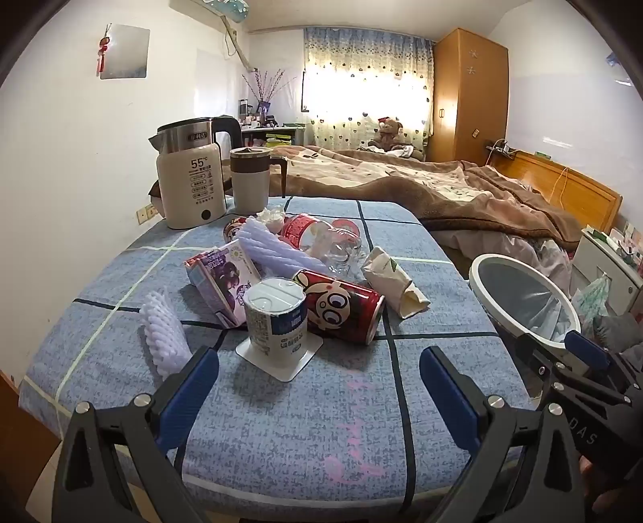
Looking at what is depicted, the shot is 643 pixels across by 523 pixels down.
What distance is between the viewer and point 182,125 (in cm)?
34.7

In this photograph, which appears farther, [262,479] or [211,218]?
[211,218]

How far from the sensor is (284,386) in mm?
183

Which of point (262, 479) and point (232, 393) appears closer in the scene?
point (262, 479)

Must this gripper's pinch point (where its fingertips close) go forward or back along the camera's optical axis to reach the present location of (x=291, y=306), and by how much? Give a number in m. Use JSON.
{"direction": "forward", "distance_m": 0.045}

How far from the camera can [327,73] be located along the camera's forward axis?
6.843 ft

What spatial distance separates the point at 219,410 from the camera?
0.16 meters

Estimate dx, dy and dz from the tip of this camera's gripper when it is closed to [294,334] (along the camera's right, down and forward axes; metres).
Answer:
(-0.018, 0.010, 0.056)

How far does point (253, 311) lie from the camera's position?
17.4cm

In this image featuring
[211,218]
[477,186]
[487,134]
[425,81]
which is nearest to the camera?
[211,218]

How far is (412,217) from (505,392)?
43.2cm

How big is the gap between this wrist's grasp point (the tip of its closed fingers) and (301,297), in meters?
0.06

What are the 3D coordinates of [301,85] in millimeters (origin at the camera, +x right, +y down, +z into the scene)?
(-190, -2189, 2199)

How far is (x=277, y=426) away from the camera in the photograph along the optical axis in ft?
0.51

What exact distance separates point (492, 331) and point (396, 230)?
270mm

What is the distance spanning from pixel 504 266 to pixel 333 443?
451 millimetres

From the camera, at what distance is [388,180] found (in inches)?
29.40

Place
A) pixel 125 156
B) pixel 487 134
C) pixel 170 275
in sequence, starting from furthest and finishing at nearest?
pixel 487 134 → pixel 125 156 → pixel 170 275

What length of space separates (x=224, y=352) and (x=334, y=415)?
0.11 m

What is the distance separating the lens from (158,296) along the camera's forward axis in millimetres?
220

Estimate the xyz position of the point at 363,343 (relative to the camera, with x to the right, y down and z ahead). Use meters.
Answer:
(0.040, 0.060, 0.214)

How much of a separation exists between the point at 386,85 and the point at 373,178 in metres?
2.06

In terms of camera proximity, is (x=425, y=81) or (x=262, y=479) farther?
(x=425, y=81)

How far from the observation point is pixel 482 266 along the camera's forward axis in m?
0.37

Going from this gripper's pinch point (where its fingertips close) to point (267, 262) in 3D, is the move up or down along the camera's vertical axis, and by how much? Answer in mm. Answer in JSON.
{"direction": "up", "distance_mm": 51}

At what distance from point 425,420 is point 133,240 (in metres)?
1.62

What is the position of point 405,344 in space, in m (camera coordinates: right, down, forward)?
(0.085, 0.066, 0.224)
